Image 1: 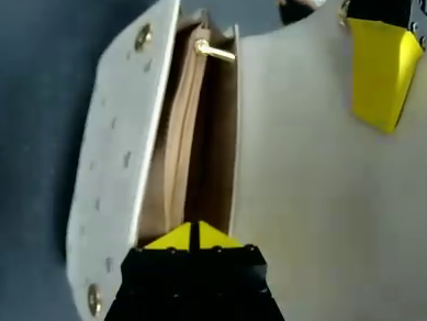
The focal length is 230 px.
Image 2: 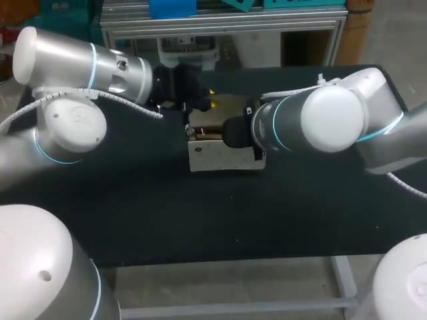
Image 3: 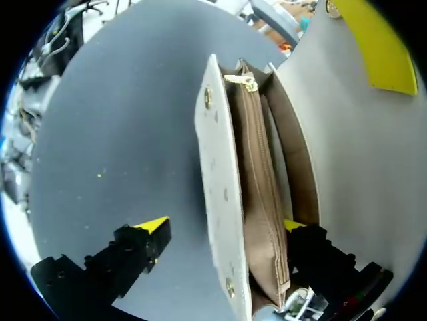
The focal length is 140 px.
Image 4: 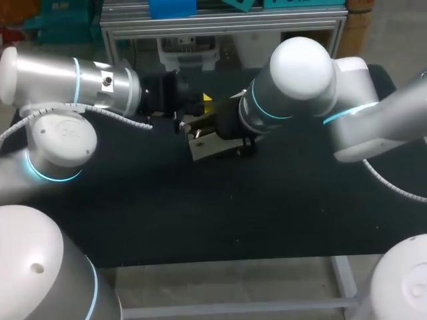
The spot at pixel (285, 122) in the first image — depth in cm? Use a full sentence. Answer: Along the camera's viewing axis, the spot at pixel (285, 122) in the first image is 11 cm out.
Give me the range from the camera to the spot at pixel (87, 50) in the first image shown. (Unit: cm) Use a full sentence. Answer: The depth of the spot at pixel (87, 50) in the first image shown is 18 cm.
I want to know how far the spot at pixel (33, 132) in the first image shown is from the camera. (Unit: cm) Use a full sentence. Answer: The spot at pixel (33, 132) in the first image shown sits 15 cm from the camera.
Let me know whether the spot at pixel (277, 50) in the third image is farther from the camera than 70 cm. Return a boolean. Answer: false
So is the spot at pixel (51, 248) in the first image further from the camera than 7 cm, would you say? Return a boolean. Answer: true
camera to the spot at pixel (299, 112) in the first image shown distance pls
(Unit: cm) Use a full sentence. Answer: Looking through the camera, the spot at pixel (299, 112) in the first image shown is about 10 cm away.
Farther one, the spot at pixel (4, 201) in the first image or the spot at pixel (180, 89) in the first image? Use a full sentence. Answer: In terms of distance to the camera, between the spot at pixel (4, 201) in the first image and the spot at pixel (180, 89) in the first image the larger belongs to the spot at pixel (4, 201) in the first image.
